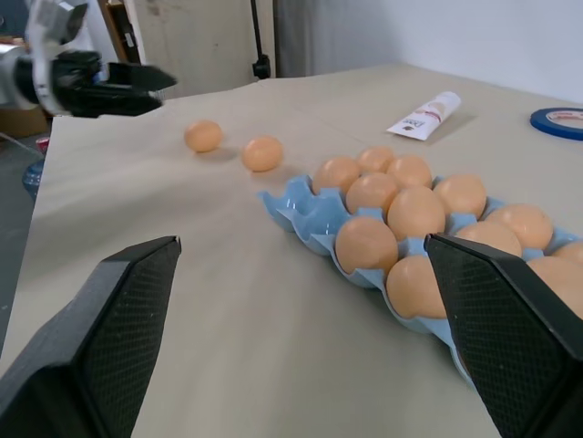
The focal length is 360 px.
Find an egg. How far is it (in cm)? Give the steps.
Position in the image: (365, 245)
Edges: (334, 245), (396, 243)
Apparent span = √((396 - 334)² + (245 - 243)²) = 62 px
True span ≈ 4.4 cm
Distance from the camera = focal length · true span / apparent span = 360 · 4.4 / 62 = 25.5 cm
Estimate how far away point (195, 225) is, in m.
0.35
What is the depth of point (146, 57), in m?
0.93
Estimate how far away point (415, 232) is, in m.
0.28
